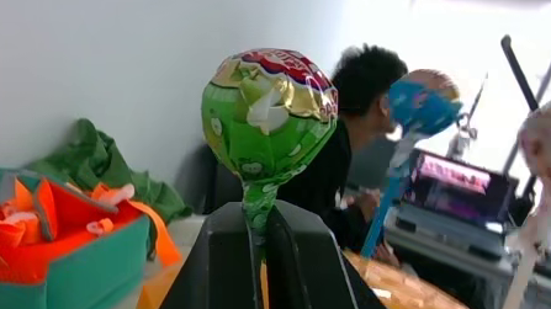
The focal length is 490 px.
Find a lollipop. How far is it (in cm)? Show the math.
Location: (269, 104)
Edge pixels: (204, 90), (307, 164)
Size in pixels = sqrt((307 - 204)^2 + (164 - 90)^2) = 127 px
True size: about 2.5 cm
Distance = focal length * true size / size in pixels = 490 * 2.5 / 127 = 9.6 cm
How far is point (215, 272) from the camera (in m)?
0.07
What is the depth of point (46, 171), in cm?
70.4
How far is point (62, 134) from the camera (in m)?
0.74
